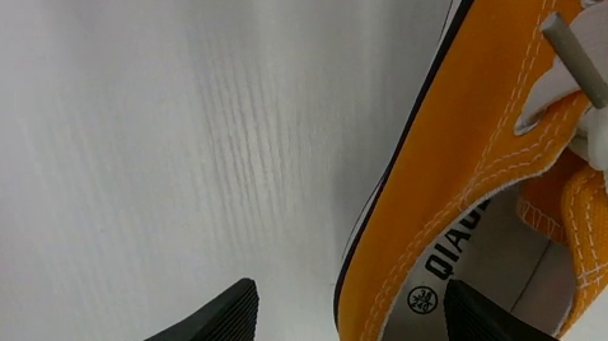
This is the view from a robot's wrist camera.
Input: you're the gripper. is the orange canvas sneaker less than 14 cm from your fingertips? Return a boolean.
Output: true
